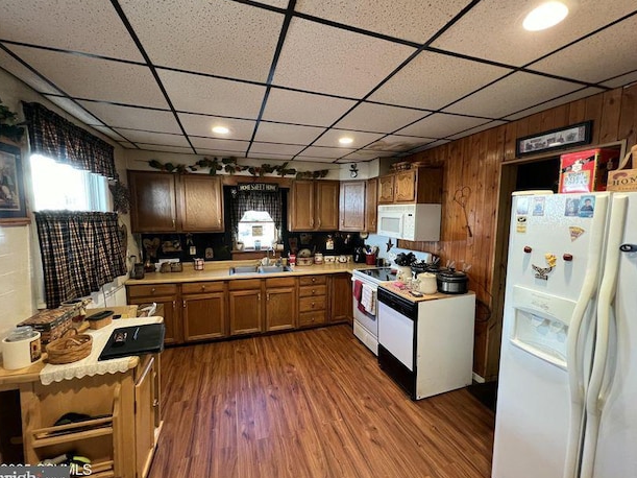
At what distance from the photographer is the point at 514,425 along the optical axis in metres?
1.50

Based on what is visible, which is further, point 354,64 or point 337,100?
point 337,100

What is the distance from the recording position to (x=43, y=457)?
1423 mm

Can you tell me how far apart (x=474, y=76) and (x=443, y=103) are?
40 cm

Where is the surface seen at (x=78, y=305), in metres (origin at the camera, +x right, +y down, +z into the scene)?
(-1.59, 0.44, 1.83)

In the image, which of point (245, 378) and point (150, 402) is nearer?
point (150, 402)

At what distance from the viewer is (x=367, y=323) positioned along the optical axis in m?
3.37

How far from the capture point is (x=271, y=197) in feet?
13.7

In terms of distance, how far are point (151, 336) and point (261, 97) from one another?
1668mm

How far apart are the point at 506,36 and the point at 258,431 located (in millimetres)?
2819

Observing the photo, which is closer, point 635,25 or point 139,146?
point 635,25

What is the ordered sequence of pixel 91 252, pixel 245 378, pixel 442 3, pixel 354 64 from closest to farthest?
pixel 442 3, pixel 354 64, pixel 91 252, pixel 245 378

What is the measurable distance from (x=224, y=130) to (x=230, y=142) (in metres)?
0.41

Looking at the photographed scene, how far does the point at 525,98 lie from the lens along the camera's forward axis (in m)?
1.82

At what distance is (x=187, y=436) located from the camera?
6.68 ft

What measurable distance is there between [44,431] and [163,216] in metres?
2.59

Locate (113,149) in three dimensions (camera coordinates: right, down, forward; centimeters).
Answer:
(-216, -94, 291)

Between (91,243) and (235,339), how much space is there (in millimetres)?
1990

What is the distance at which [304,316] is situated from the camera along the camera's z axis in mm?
3828

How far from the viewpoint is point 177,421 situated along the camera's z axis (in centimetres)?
219

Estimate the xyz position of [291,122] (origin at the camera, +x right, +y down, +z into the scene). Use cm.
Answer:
(-23, -98, 233)

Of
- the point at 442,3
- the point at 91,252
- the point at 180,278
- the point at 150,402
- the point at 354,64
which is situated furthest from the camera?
the point at 180,278

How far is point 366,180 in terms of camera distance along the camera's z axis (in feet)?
12.8
